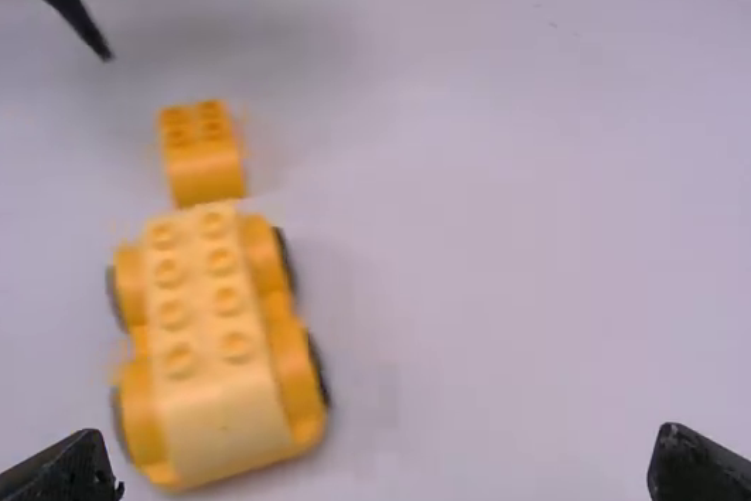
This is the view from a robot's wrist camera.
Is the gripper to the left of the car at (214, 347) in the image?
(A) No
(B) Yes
A
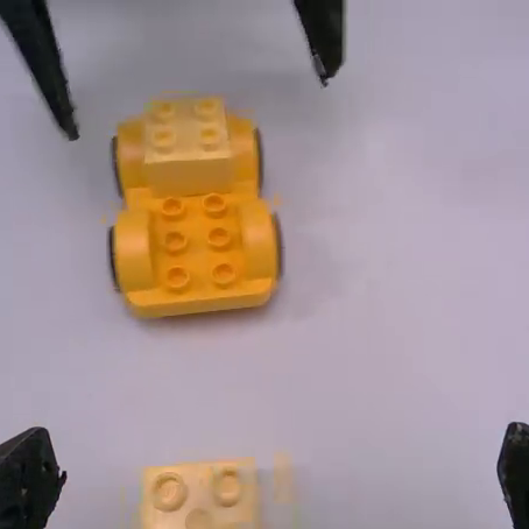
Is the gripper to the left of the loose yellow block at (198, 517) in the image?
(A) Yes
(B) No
B
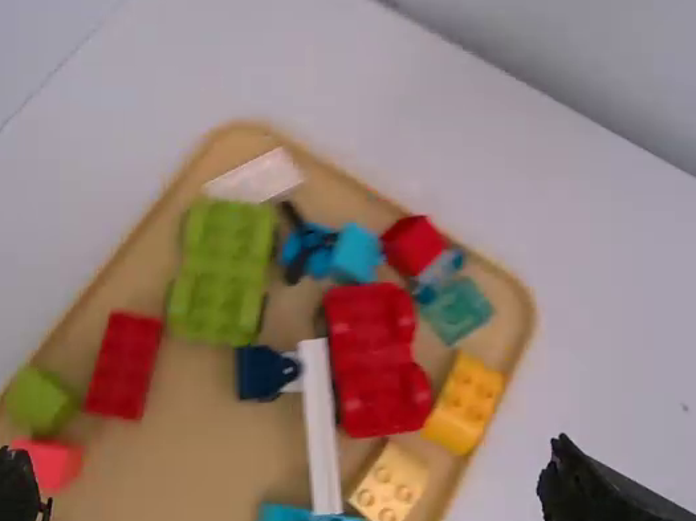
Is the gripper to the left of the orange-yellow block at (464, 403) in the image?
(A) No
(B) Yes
B
